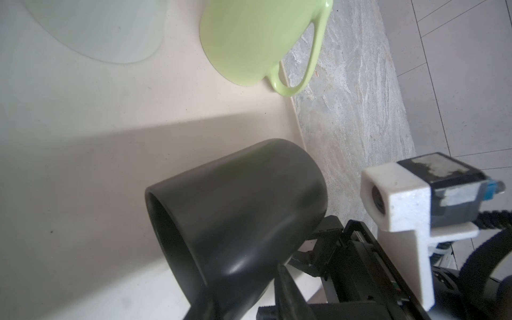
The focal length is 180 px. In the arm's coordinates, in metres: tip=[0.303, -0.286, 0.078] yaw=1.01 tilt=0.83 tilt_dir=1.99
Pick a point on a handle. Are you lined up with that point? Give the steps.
Handle: at (319, 20)
Going straight down, the gripper lands at: (245, 274)
Gap right in the image ~ 0.052 m
Gap up in the image ~ 0.160 m
Image right, in the arm's axes = (cos(yaw), sin(yaw)) = (cos(1.01), sin(1.01)) = (0.532, 0.847)
Image up, in the arm's axes = (-sin(yaw), cos(yaw)) = (-0.847, 0.532)
Move = gap right * image right + gap up * image up = 0.052 * (0.532, 0.847) + 0.160 * (-0.847, 0.532) = (-0.108, 0.129) m
Target = tip + move = (0.303, -0.286) + (-0.108, 0.129) = (0.195, -0.157) m
Length of the move = sqrt((-0.108)**2 + 0.129**2) = 0.168 m
Lined up (within 0.02 m)? 0.168 >= 0.02, so no
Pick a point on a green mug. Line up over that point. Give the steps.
Green mug: at (249, 31)
Going straight down, the gripper lands at: (245, 274)
Gap right in the image ~ 0.011 m
Gap up in the image ~ 0.159 m
Image right, in the arm's axes = (cos(yaw), sin(yaw)) = (cos(1.01), sin(1.01)) = (0.532, 0.847)
Image up, in the arm's axes = (-sin(yaw), cos(yaw)) = (-0.847, 0.532)
Move = gap right * image right + gap up * image up = 0.011 * (0.532, 0.847) + 0.159 * (-0.847, 0.532) = (-0.129, 0.094) m
Target = tip + move = (0.303, -0.286) + (-0.129, 0.094) = (0.174, -0.192) m
Length of the move = sqrt((-0.129)**2 + 0.094**2) = 0.160 m
Lined up before moving (within 0.02 m)? 0.160 >= 0.02, so no
